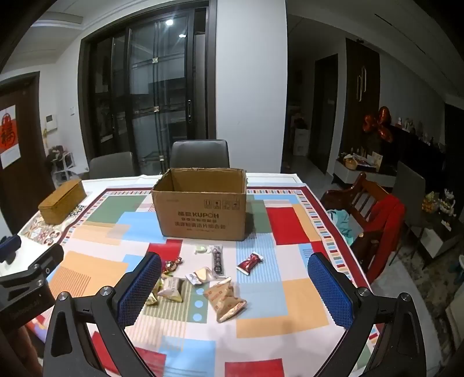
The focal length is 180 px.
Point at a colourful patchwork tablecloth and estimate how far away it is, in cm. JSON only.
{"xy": [290, 316], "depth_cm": 28.9}
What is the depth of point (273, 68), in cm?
117.1
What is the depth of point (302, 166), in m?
3.126
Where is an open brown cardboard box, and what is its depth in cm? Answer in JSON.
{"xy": [200, 211], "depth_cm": 42.6}
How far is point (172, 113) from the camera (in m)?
1.483
